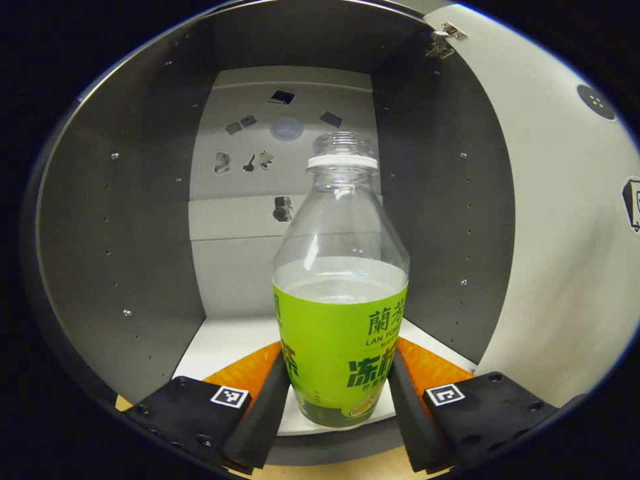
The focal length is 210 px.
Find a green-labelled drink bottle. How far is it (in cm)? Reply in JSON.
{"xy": [340, 293], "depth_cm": 7.8}
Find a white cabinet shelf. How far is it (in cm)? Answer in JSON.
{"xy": [225, 340], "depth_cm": 25.1}
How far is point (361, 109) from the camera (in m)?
0.388
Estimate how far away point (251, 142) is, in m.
0.335
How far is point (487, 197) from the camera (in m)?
0.174
